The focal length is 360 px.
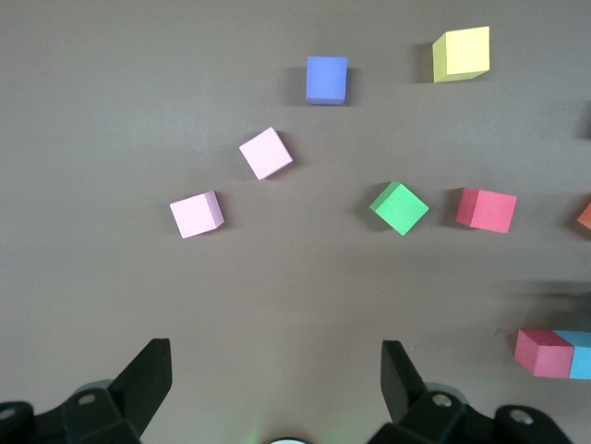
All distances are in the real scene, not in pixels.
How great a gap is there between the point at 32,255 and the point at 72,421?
72.2cm

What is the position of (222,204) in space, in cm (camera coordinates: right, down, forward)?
(-13.6, -3.8, 64.0)

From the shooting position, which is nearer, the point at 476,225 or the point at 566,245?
the point at 476,225

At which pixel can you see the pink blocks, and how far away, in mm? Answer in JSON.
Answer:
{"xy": [197, 214], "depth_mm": 581}

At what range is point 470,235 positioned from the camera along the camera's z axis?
0.634 metres

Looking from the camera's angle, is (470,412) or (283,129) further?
(283,129)

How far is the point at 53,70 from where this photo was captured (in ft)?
1.992

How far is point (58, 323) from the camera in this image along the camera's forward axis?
2.274ft

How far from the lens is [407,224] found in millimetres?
574

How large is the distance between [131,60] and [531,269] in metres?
0.789

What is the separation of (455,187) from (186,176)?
1.550 ft

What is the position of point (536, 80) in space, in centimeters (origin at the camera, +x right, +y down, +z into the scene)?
(39.0, -24.0, 58.3)

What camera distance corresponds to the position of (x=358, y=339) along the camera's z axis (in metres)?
0.678

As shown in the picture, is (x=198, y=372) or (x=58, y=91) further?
(x=198, y=372)

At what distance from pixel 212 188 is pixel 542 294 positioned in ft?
2.062

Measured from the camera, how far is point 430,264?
2.120ft

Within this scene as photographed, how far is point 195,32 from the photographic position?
58.8cm

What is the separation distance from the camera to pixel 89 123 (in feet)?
2.037
